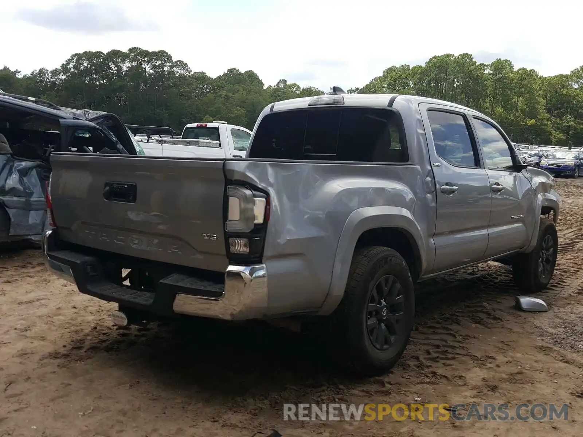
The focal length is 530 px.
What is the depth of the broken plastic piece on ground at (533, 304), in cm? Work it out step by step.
Endpoints: (515, 303), (547, 306)
True span ≈ 31.8 cm
Apparent span = sqrt((547 - 515)^2 + (306 - 303)^2) = 32 px
Distance from the camera = focal length * true span / apparent span = 530 * 31.8 / 32 = 526.7 cm
